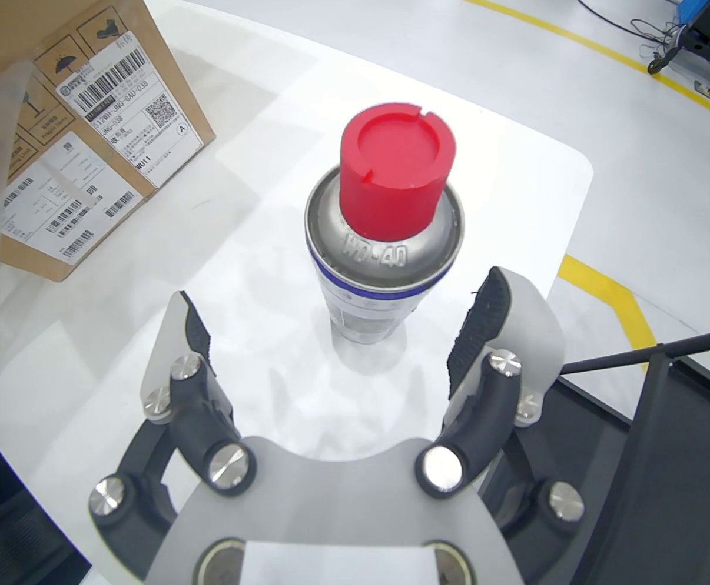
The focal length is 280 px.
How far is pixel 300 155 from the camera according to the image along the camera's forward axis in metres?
0.307

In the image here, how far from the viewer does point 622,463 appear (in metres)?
0.403

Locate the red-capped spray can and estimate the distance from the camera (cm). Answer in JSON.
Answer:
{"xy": [386, 227], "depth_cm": 8.6}

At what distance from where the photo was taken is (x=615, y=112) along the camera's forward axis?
46.46 inches

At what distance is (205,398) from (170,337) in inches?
1.18

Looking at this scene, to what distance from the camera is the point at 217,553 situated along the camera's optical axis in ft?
0.159

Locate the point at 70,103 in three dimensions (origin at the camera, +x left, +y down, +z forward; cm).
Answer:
(21.9, -14.5, 18.5)

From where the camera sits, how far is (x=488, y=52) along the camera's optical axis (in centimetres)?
131.4

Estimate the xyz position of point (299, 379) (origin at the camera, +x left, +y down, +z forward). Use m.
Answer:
(0.048, 0.073, 0.240)

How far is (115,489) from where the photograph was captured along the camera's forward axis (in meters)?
0.064

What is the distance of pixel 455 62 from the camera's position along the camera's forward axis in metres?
1.289

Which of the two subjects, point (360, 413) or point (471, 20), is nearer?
point (360, 413)

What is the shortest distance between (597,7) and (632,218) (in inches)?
66.21

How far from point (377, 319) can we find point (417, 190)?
7.8 cm

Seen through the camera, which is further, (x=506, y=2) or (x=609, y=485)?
(x=506, y=2)

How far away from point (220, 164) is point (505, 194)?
0.316 metres

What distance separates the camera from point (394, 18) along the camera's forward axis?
1.406m
